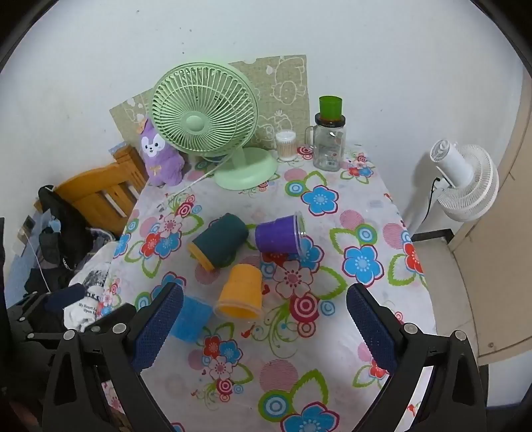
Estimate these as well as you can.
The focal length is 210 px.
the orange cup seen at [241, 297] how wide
Just about 5.8cm.
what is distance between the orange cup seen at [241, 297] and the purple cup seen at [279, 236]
Close to 12.0cm.
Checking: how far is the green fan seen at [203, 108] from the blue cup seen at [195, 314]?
Estimated: 33.0cm.
